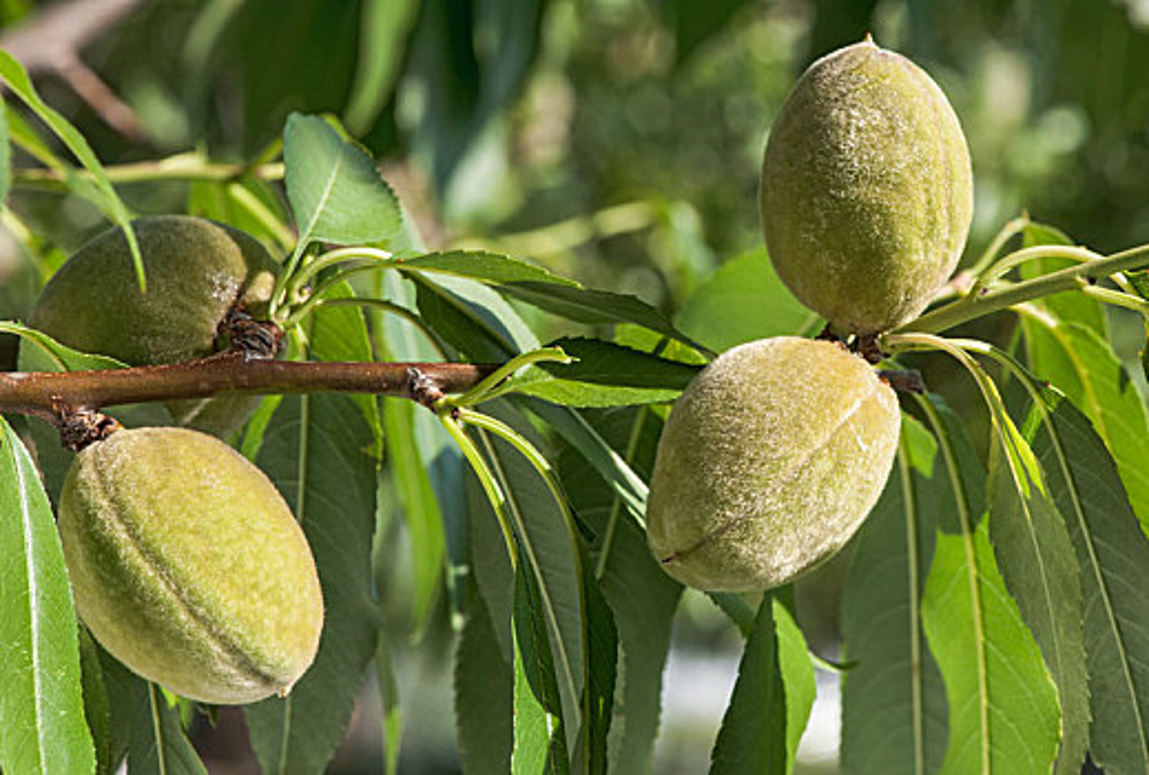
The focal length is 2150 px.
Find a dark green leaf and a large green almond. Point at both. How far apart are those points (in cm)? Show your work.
Dark green leaf: pixel (594, 306), depth ≈ 28.3 cm
Large green almond: pixel (866, 189), depth ≈ 26.4 cm
Offset across the image ≈ 3.6 cm
Depth offset = 28.3 - 26.4 = 1.9 cm
Distance = √(offset across the image² + depth offset²) = √(3.6² + 1.9²) = 4.1 cm
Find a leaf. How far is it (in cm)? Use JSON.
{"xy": [545, 567], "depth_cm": 29.8}
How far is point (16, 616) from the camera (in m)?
0.256
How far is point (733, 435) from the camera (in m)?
0.253
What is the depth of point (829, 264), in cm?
26.5
